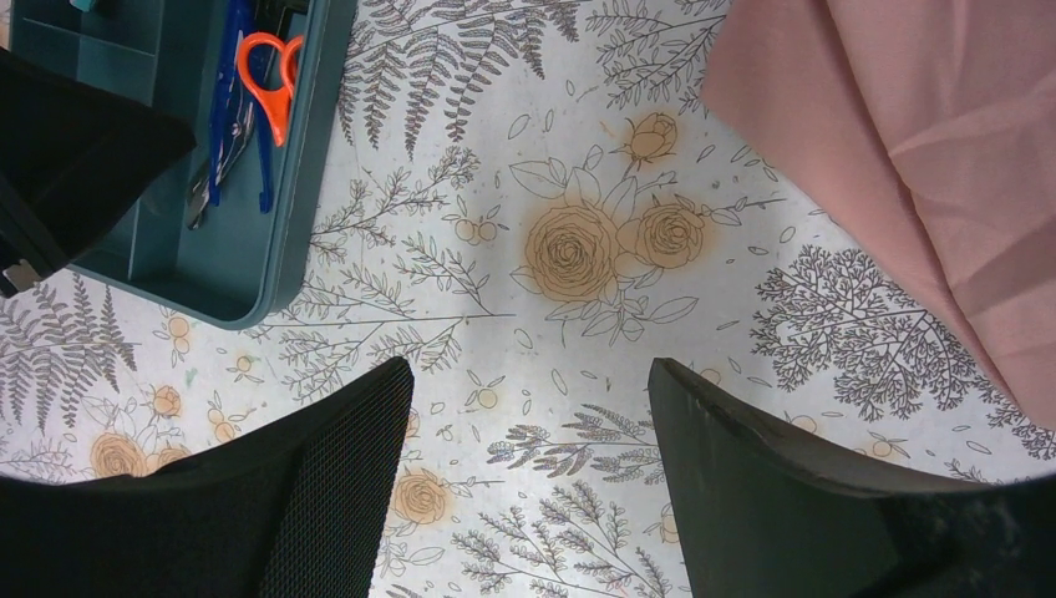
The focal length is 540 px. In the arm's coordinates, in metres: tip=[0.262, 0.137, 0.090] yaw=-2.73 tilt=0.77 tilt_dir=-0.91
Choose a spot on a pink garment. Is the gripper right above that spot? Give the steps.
Pink garment: pixel (909, 150)
Spot straight below the gripper: (580, 321)
Gap right in the picture ≈ 0.110 m
Gap up in the picture ≈ 0.063 m
Picture right, in the arm's axes = (cos(yaw), sin(yaw)) = (cos(-2.73), sin(-2.73)) = (-0.916, -0.400)
Picture up, in the arm's axes = (-sin(yaw), cos(yaw)) = (0.400, -0.916)
Move = gap right × picture right + gap up × picture up = 0.110 × (-0.916, -0.400) + 0.063 × (0.400, -0.916) = (-0.076, -0.102) m
New position = tip + move = (0.262, 0.137) + (-0.076, -0.102) = (0.186, 0.035) m
Distance to move = √((-0.076)² + (-0.102)²) = 0.127 m
Lined up (within 0.02 m)? 0.127 ≥ 0.02, so no
